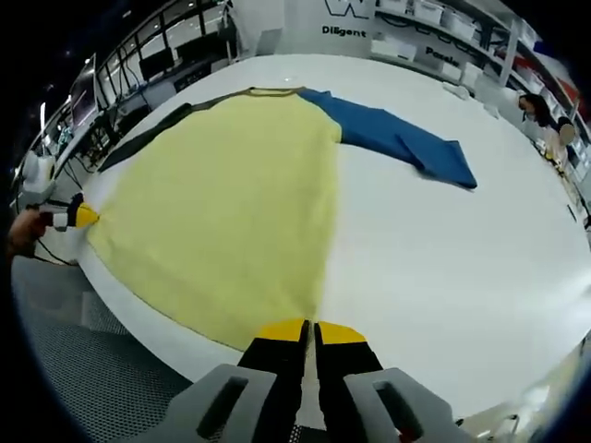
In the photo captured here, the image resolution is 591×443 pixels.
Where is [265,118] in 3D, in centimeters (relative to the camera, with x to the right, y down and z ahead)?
(-6.3, -17.3, 25.9)

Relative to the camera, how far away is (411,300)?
0.420 ft

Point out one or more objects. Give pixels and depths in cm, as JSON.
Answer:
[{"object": "blue sleeve", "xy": [398, 138], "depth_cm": 23.1}]

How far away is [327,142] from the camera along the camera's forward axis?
0.700 feet

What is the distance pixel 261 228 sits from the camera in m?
0.161

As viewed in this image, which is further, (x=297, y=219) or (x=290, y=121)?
(x=290, y=121)

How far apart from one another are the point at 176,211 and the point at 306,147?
0.163 meters

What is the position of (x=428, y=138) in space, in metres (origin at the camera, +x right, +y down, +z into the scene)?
(0.190, -0.145, 0.237)

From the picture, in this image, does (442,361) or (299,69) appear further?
(299,69)

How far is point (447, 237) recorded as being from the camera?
0.506 ft

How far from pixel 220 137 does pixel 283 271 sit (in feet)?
0.728

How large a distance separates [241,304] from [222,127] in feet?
0.864

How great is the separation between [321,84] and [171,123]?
1.129ft

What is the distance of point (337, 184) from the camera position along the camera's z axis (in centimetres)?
18.6

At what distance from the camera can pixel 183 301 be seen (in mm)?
128

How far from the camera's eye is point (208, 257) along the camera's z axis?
0.148 metres

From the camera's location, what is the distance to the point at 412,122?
27.0 cm
